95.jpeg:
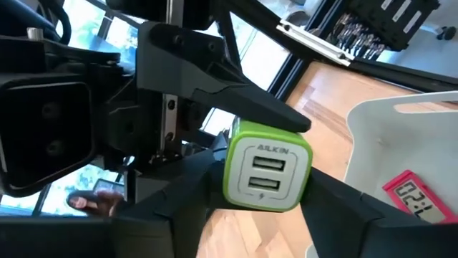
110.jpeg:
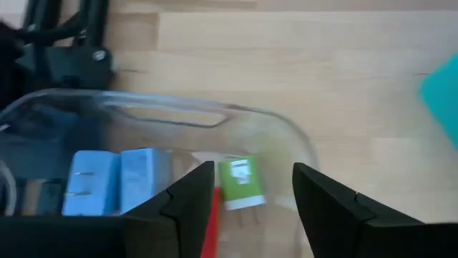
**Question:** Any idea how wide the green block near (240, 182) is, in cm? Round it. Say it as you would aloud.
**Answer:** Three centimetres.

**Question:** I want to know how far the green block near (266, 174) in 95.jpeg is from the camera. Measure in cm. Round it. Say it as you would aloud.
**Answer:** Nine centimetres.

